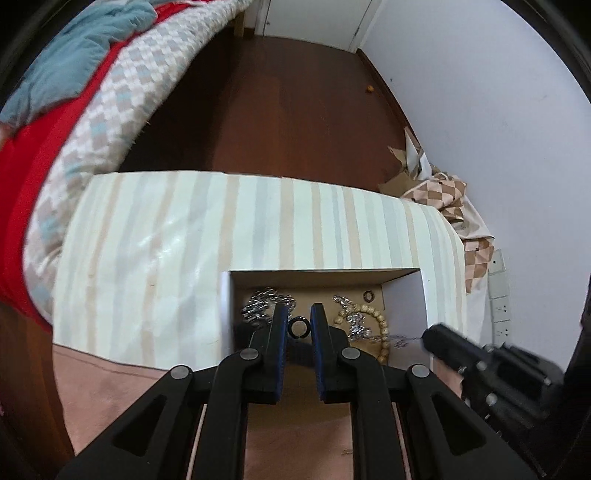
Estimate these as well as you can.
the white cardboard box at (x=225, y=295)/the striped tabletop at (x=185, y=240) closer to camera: white cardboard box
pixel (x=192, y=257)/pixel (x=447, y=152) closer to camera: pixel (x=192, y=257)
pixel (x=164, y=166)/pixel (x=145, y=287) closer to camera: pixel (x=145, y=287)
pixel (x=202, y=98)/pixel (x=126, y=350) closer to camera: pixel (x=126, y=350)
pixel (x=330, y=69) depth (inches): 47.6
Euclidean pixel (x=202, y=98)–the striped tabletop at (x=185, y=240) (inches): 40.2
